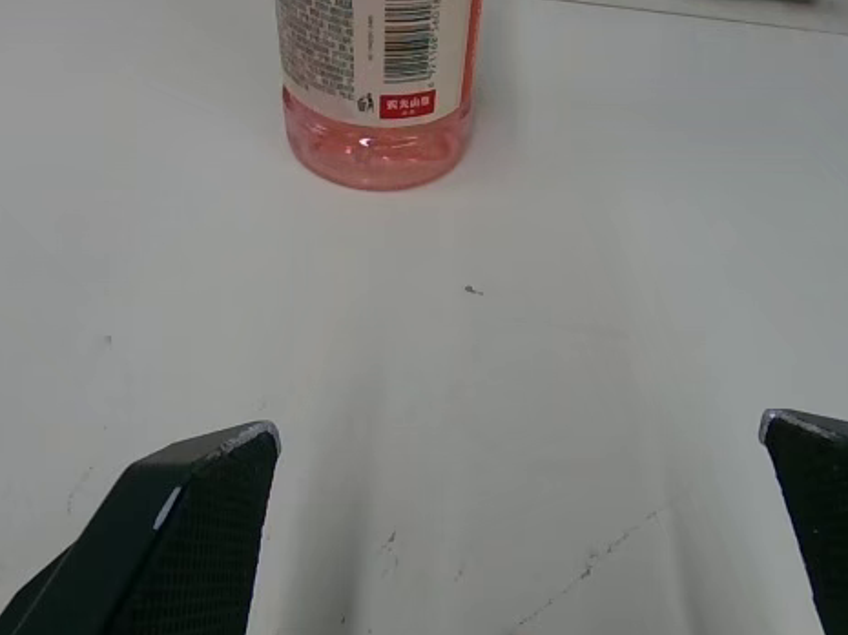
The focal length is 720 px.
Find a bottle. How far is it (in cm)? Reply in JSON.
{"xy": [378, 30], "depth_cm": 18.9}
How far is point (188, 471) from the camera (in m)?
0.073
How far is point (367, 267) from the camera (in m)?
0.206
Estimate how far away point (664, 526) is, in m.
0.164
